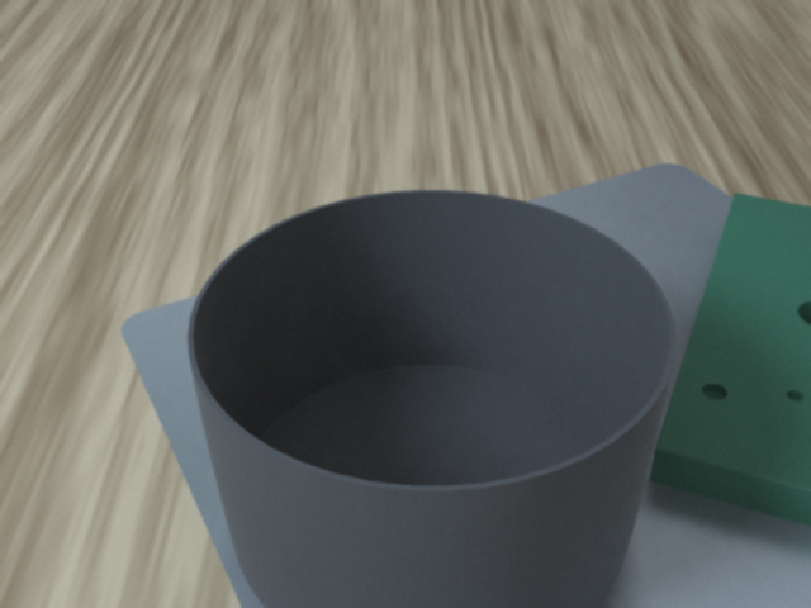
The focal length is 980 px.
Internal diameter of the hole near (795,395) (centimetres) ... 0.5
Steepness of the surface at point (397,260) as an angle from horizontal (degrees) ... 89
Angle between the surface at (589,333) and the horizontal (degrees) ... 88
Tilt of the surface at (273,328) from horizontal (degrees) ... 88
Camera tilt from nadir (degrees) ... 53
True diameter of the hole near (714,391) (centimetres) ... 0.8
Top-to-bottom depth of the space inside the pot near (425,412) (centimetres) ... 6.7
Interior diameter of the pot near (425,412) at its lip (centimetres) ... 12.0
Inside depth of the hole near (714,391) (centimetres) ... 0.3
